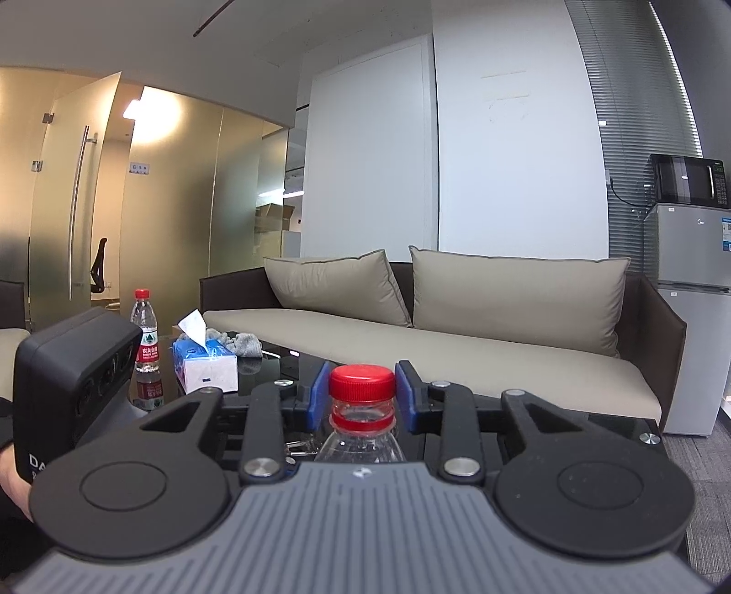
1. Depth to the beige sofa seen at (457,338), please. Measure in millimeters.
1240
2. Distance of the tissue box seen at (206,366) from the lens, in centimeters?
58.9
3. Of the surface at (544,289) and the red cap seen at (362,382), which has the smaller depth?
red cap seen at (362,382)
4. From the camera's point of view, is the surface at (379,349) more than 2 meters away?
No
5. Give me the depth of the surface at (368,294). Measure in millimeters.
1589
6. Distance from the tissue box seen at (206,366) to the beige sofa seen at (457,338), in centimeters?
92.3
